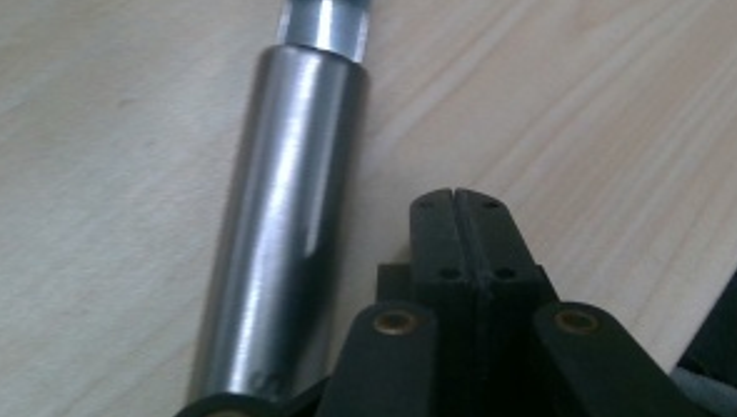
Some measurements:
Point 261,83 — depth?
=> 11.0 centimeters
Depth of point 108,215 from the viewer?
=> 10.8 centimeters
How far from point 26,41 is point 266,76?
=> 4.9 centimeters
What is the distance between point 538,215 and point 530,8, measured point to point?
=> 5.4 centimeters
